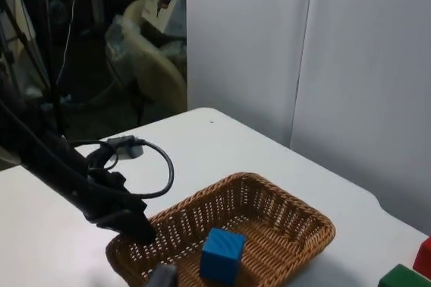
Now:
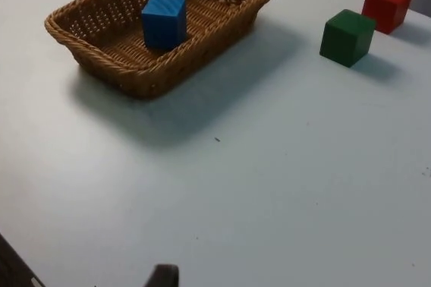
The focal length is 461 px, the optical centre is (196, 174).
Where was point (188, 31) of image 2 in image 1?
[242, 261]
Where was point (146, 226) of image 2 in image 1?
out of view
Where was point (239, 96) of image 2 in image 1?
out of view
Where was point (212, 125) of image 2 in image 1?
out of view
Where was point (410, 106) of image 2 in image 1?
out of view
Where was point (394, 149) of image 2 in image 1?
out of view
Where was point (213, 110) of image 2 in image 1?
out of view
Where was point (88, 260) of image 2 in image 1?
out of view
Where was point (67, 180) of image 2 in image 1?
out of view
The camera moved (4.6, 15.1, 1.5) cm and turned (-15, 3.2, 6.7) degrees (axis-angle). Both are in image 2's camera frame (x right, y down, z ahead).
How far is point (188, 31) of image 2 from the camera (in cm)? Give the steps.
Match in image 1: (242, 261)
Lens distortion: small
Without the rotation = (242, 261) rotated by (15, -3.2, -6.7) degrees = (218, 135)
Disparity in y = 135 − 31 = 104 px
Pixels from centre = 135 − 174 = -39 px
Depth = (focal length × move down − pixels from centre × move ahead) ÷ disparity = (461 × 15.1 − (-39) × 1.5) ÷ 104 = (6961.1 − (-58.5)) ÷ 104 = 7019.6 ÷ 104 = 67.5 cm
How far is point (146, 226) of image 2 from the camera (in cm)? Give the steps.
Match in image 1: out of view, so can't triangulate
Depth by eye ≈ 46.9 cm
